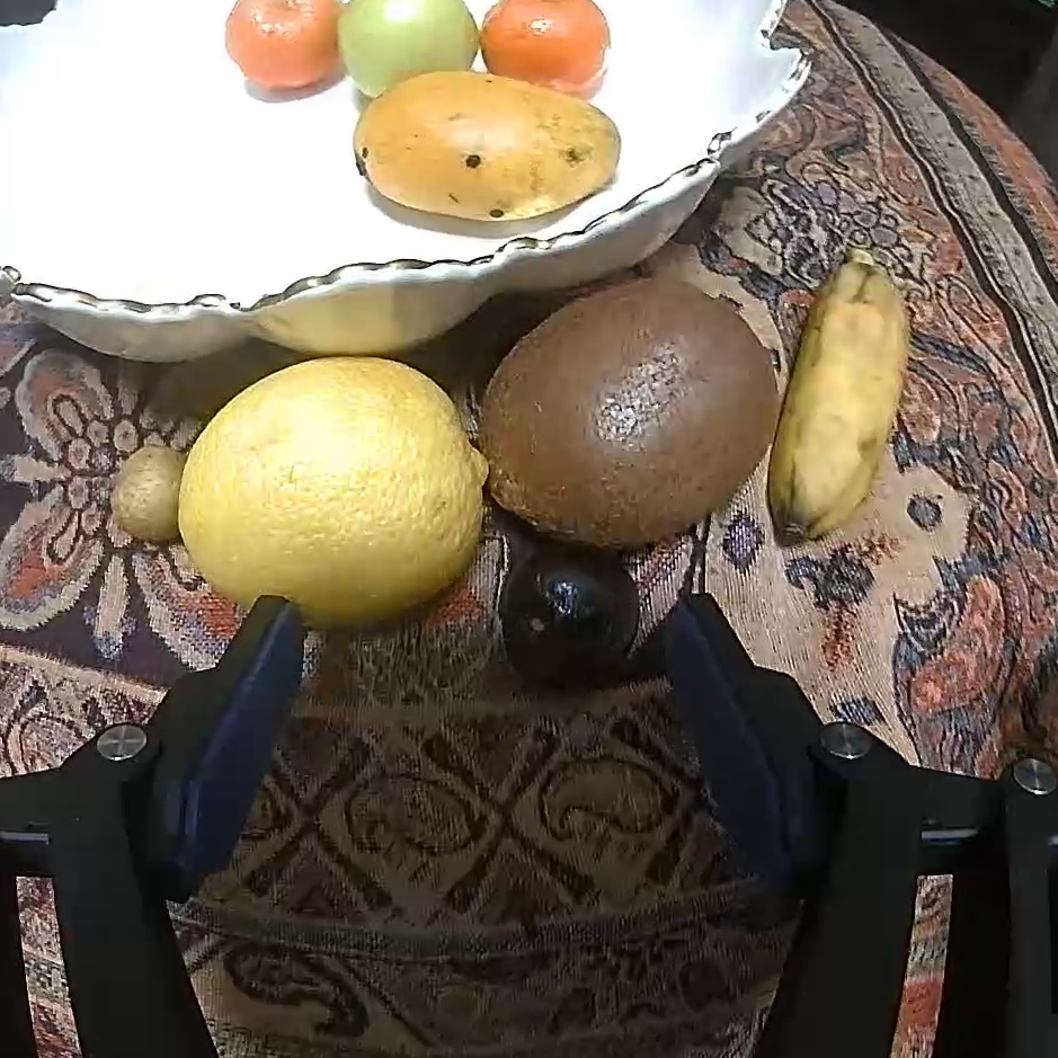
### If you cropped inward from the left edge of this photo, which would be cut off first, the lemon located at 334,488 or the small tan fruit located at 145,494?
the small tan fruit

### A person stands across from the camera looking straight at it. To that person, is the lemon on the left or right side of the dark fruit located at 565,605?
right

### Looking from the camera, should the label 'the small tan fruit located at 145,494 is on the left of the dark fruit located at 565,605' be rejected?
no

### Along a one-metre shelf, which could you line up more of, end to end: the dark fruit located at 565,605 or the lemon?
the dark fruit

